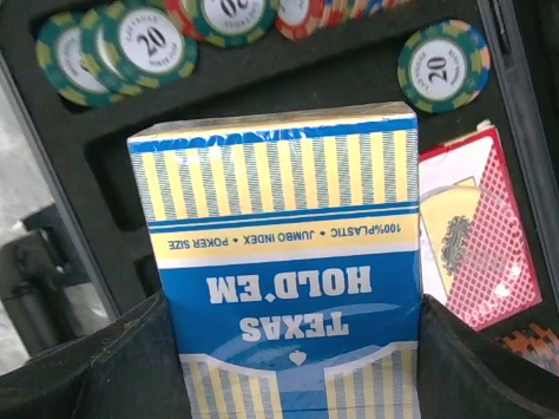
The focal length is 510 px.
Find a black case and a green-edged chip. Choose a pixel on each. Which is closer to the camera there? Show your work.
Black case: at (331, 71), depth ~ 24.2 cm
Green-edged chip: at (230, 6), depth ~ 21.7 cm
Comparison: 21.7 < 24.2
Closer to the camera: green-edged chip
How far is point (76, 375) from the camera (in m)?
0.084
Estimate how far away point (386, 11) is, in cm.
22.3
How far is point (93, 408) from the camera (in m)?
0.086
